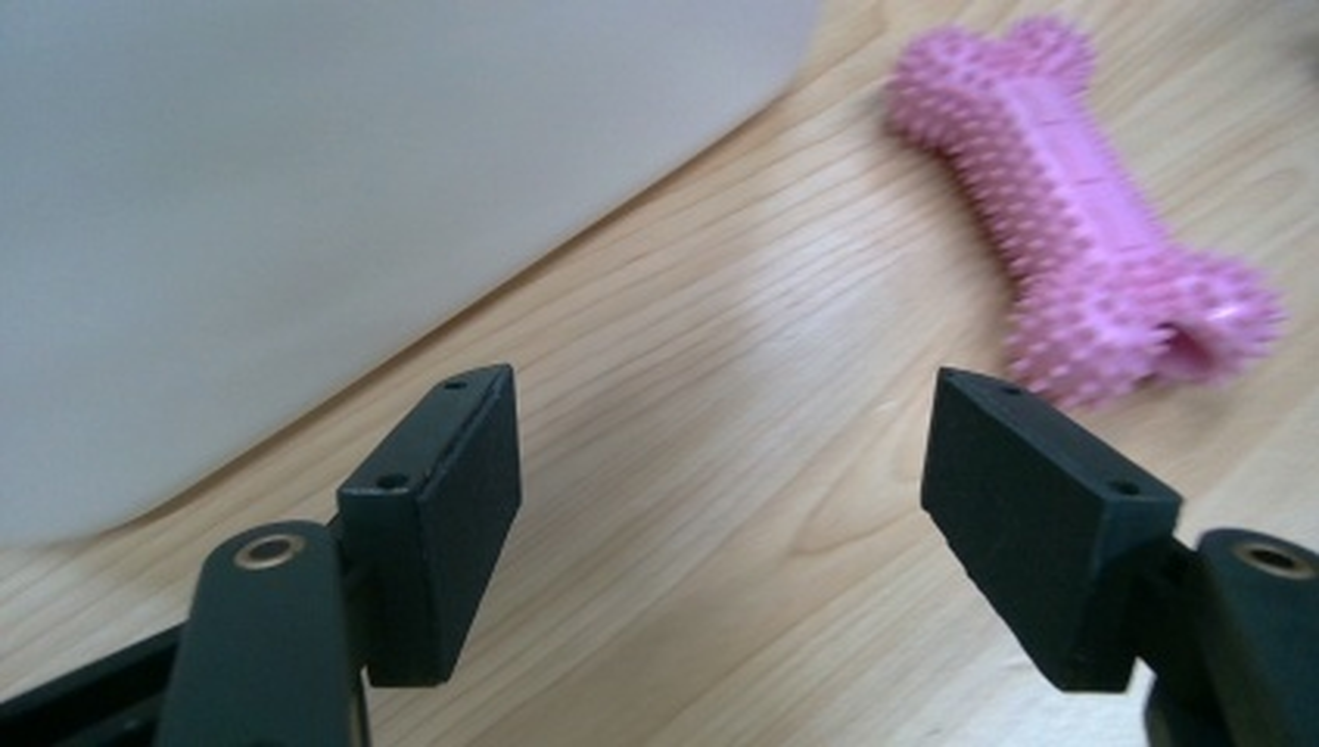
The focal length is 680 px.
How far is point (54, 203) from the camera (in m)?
0.088
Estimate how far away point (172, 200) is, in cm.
9.8
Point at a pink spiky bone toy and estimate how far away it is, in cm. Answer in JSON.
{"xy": [1137, 309], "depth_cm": 15.1}
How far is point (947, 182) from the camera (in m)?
0.201
